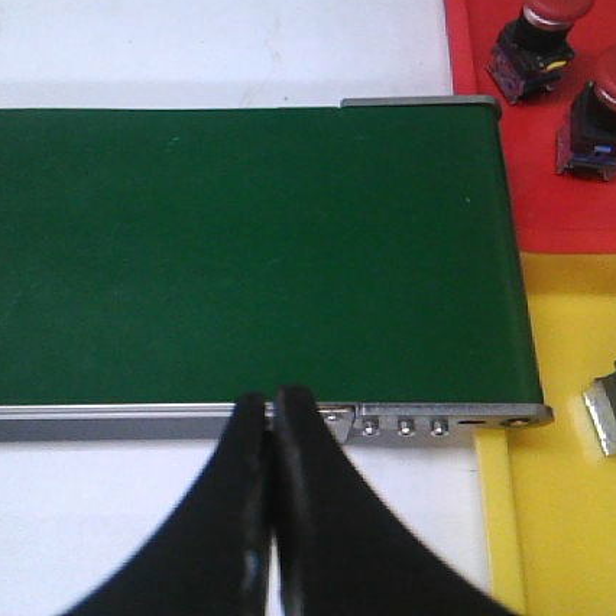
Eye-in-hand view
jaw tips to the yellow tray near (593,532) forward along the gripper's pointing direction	168 mm
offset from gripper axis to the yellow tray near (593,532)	right: 146 mm / down: 166 mm
